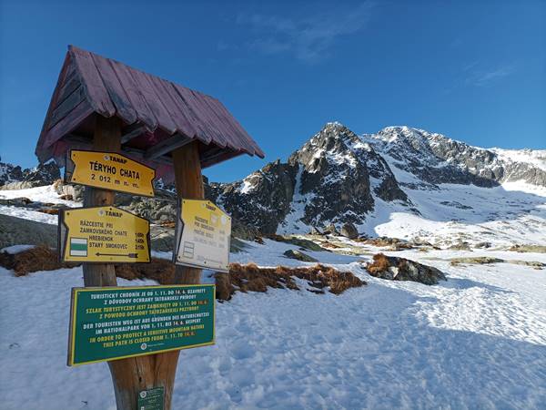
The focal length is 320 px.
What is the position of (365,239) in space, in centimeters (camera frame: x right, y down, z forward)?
(2021, 747, 6962)

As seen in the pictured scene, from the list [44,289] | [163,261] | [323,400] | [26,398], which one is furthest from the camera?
[163,261]

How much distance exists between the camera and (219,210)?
461cm

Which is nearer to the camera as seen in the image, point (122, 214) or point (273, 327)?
point (122, 214)

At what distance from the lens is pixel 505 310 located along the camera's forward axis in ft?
47.0

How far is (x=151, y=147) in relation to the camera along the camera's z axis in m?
5.00

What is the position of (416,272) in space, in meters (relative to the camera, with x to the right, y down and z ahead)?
(9.25, 4.38, 20.55)

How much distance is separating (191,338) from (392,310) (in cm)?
1142

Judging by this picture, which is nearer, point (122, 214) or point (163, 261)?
point (122, 214)

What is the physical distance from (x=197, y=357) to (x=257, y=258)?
1403cm

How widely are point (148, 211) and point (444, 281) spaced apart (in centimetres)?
2591

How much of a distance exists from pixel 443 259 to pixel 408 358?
96.2 ft

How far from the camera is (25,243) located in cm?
1256

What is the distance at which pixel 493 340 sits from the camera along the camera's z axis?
10211mm

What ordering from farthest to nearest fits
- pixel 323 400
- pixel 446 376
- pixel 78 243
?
pixel 446 376 > pixel 323 400 > pixel 78 243

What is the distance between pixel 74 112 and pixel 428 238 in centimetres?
8676

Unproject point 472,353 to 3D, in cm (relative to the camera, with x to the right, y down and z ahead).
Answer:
(566, 422, 902)

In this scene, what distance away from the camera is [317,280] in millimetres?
16312

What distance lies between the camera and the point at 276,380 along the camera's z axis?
21.9ft

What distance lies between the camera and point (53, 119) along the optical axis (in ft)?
13.7

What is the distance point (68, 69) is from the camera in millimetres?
4184

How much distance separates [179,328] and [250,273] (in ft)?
35.7

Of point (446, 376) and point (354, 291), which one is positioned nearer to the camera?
point (446, 376)
